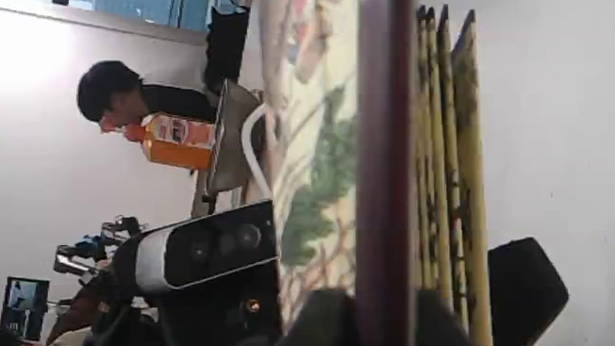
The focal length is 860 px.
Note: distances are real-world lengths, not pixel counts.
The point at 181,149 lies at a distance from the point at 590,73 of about 58 inches.
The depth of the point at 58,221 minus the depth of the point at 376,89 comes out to 135 inches.
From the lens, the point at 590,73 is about 14 inches away.
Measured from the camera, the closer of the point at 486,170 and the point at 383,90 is the point at 383,90.
